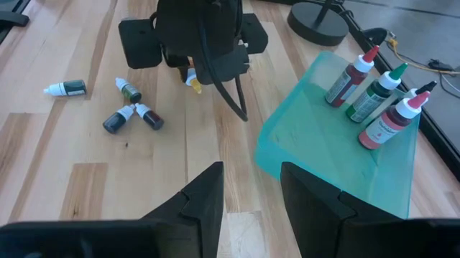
End to end, the small red bottle @ (353,75) spans about 11.6 centimetres.
For the small red bottle @ (353,75), the width is 3.4 centimetres.
The depth at the small red bottle @ (353,75) is 37.5 centimetres.
